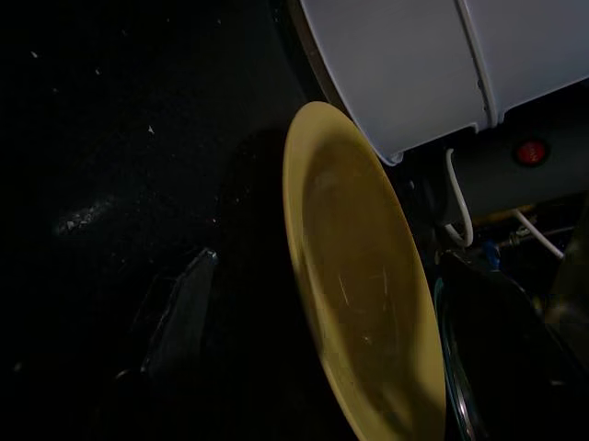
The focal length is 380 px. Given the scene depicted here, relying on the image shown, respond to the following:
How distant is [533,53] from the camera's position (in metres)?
0.258

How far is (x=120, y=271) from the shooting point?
97 millimetres

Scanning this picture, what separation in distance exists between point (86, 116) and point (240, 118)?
0.267 ft

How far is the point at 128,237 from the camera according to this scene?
102mm

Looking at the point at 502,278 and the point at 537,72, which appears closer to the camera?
the point at 502,278

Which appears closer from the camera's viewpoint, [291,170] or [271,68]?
[291,170]

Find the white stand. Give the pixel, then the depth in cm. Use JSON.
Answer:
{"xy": [414, 64], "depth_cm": 27.2}

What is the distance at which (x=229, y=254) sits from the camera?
13.9 cm

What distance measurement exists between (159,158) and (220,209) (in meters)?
0.031

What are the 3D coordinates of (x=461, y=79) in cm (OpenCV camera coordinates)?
(12.2, -10.0, 27.6)

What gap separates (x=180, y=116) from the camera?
0.448 ft

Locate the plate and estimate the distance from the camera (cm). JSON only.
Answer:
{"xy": [359, 304], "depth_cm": 22.2}

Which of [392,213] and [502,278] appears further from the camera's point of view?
[392,213]

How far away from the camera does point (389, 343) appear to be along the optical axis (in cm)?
22.6

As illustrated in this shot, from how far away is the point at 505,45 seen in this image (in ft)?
0.834

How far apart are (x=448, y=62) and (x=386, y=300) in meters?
0.173

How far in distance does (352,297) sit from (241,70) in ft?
0.453

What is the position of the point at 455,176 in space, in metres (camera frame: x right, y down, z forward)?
(0.201, -0.049, 0.474)

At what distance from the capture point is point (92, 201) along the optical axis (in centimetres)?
9.5
